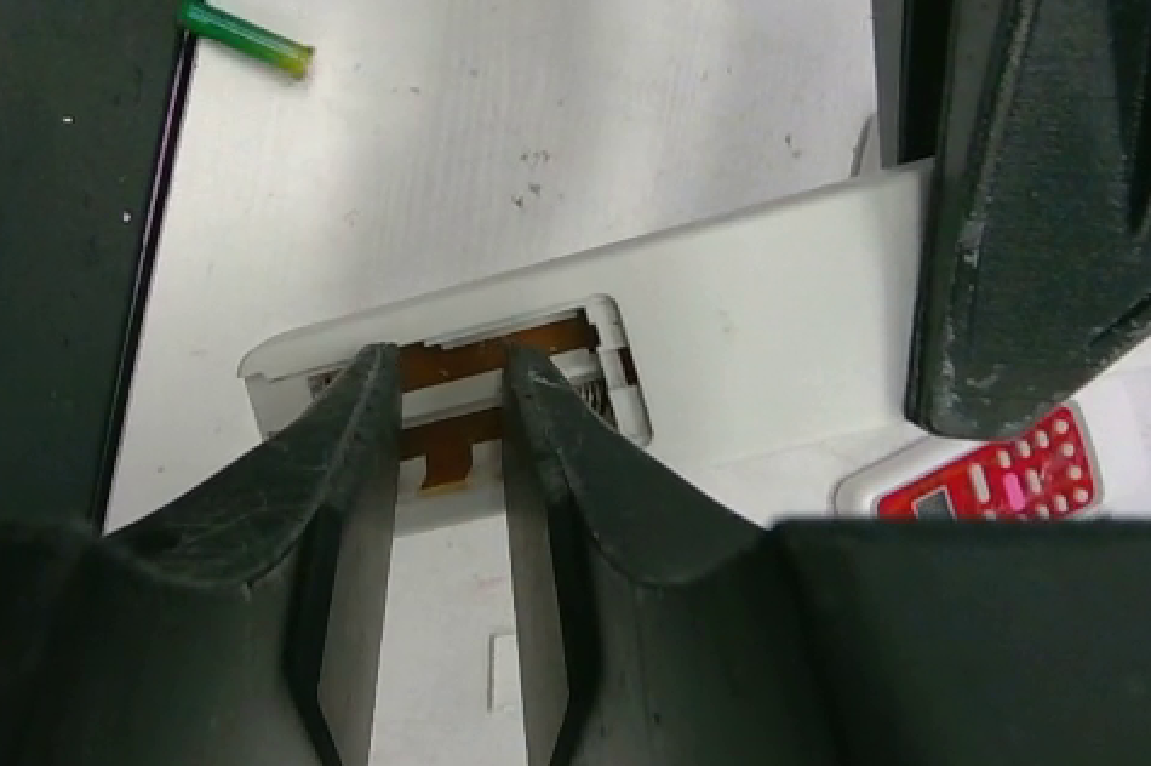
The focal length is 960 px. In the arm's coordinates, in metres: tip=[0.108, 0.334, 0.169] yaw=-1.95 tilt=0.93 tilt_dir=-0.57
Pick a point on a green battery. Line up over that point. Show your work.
Green battery: at (207, 20)
Spot straight below the gripper: (448, 369)
Offset right in the image ≈ -0.040 m
Offset up in the image ≈ 0.095 m
Image right, in the arm's axes = (cos(yaw), sin(yaw)) = (cos(-1.95), sin(-1.95)) = (-0.370, -0.929)
Image up, in the arm's axes = (-sin(yaw), cos(yaw)) = (0.929, -0.370)
Move = offset right × image right + offset up × image up = -0.040 × (-0.370, -0.929) + 0.095 × (0.929, -0.370) = (0.103, 0.002) m
Target = tip + move = (0.108, 0.334) + (0.103, 0.002) = (0.211, 0.336) m
Length of the move = √(0.103² + 0.002²) = 0.103 m
Already lined up (within 0.02 m)? 0.103 ≥ 0.02, so no
